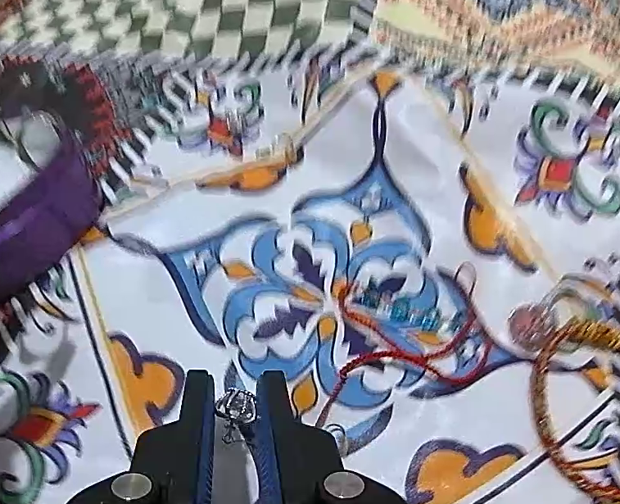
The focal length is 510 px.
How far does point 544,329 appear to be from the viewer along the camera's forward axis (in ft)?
0.495

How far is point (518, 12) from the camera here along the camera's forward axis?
0.215 metres

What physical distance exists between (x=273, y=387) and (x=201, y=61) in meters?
0.175

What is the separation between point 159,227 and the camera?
17.5 cm

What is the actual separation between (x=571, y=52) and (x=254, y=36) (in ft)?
0.484

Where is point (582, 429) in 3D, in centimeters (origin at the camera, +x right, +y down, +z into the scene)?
(8.4, 5.1, 13.0)

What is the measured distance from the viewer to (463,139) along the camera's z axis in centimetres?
17.4

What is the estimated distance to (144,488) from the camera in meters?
0.074

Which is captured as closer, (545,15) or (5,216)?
(5,216)

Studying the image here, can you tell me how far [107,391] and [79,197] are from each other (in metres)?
0.072

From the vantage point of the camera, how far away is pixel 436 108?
6.91 inches

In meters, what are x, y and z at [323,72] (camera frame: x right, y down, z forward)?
(0.007, -0.072, 0.195)

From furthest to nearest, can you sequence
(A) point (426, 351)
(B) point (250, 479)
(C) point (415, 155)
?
(C) point (415, 155)
(A) point (426, 351)
(B) point (250, 479)

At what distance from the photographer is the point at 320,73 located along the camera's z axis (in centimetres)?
19.6

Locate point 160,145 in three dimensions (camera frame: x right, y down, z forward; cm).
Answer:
(-6.2, -4.6, 20.5)

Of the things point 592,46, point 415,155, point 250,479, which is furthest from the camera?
point 592,46

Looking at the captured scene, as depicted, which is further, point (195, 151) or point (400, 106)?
point (195, 151)

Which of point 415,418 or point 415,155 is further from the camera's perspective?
point 415,155

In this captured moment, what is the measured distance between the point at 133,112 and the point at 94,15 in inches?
3.67

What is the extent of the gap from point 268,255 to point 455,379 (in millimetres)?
72

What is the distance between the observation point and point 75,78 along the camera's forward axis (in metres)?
0.236

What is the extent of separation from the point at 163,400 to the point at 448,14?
0.197 metres

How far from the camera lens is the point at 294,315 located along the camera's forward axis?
15.2cm
